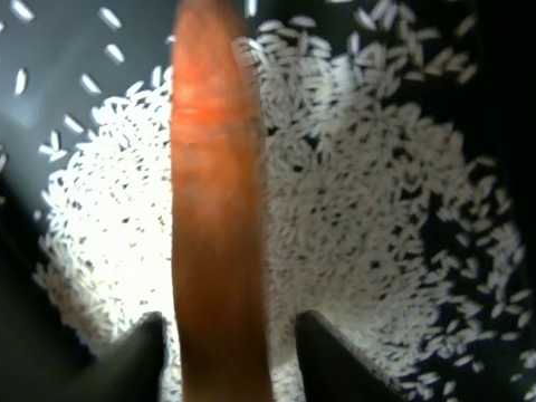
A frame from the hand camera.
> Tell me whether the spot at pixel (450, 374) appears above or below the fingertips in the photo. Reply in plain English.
The spot at pixel (450, 374) appears below the fingertips in the photo.
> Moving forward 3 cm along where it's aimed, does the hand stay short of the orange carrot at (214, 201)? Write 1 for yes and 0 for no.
0
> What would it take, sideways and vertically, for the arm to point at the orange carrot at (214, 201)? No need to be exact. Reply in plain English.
0 cm left and 3 cm up in the gripper's frame.
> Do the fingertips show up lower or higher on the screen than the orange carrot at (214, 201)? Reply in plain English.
The fingertips are lower in the picture.
